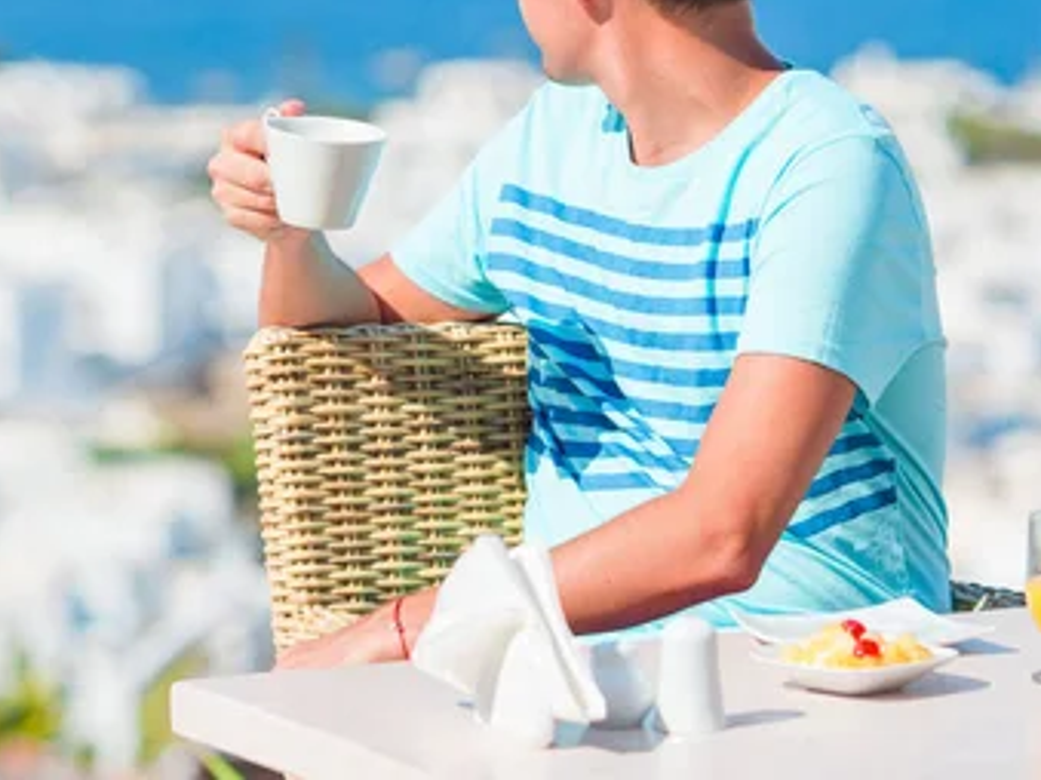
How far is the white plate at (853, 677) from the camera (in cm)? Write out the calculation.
Edge pixels: (755, 657), (956, 657)
Physical size: about 13.5 cm
Apparent size = 956 - 755 = 201 px
Focal length: about 5360 px
Depth = focal length * physical size / apparent size = 5360 * 13.5 / 201 = 360.0 cm
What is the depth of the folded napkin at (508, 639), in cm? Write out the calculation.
Edge pixels: (475, 539), (554, 740)
Physical size: about 14.2 cm
Apparent size = sqrt((554 - 475)^2 + (740 - 539)^2) = 216 px
Depth = focal length * physical size / apparent size = 5360 * 14.2 / 216 = 352.4 cm
